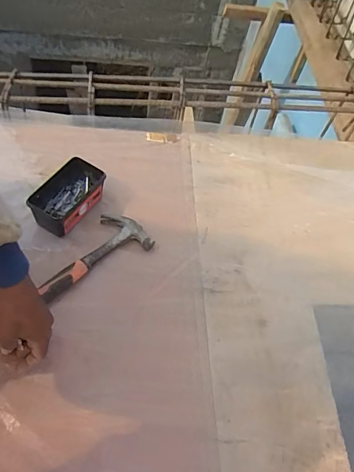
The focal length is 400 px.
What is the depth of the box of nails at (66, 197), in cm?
74.0
